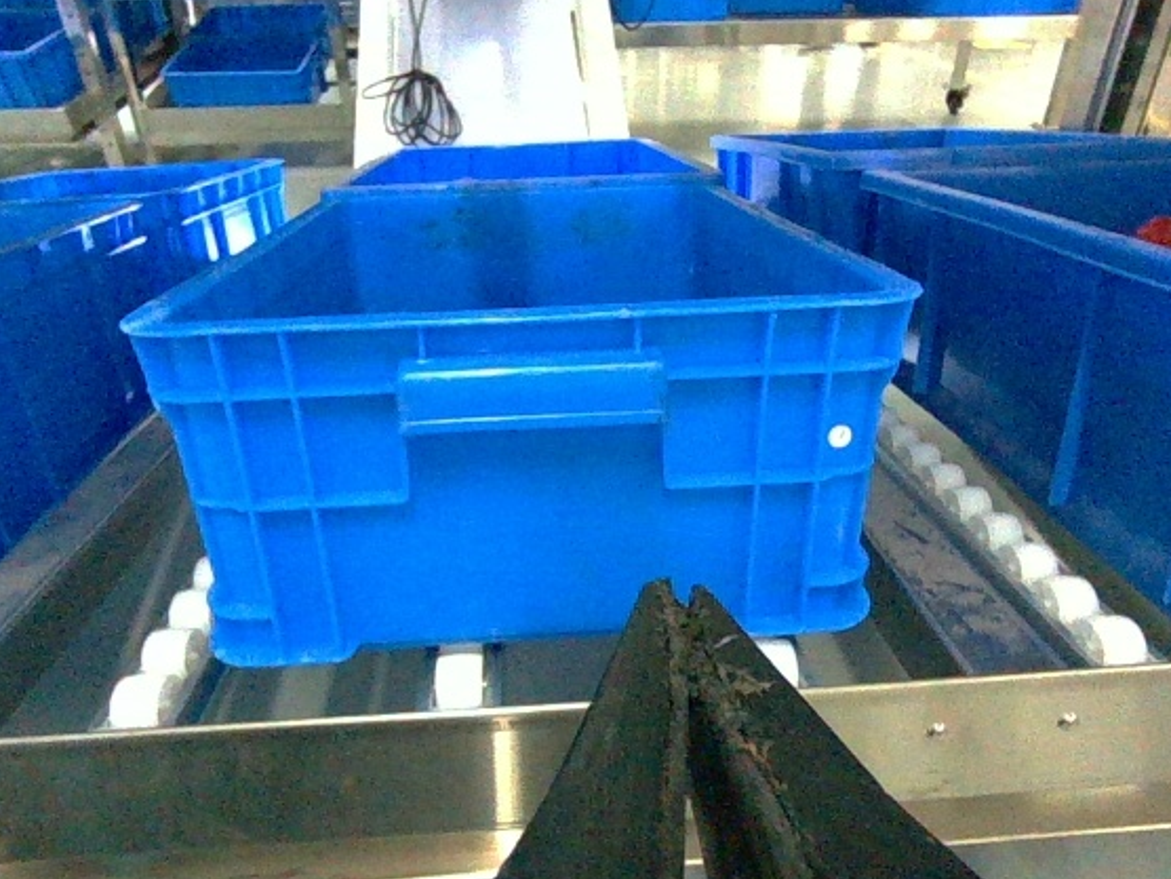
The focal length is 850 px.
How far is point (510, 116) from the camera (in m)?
1.44
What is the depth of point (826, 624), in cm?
39.3
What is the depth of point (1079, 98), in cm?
106.5
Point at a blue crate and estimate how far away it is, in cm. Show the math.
Position in the image: (495, 403)
Opposite edges: (175, 435), (882, 392)
Apparent span = sqrt((882 - 175)**2 + (435 - 392)**2) = 708 px
Actual span ~ 29.2 cm
Distance = focal length * actual span / apparent span = 850 * 29.2 / 708 = 35.1 cm
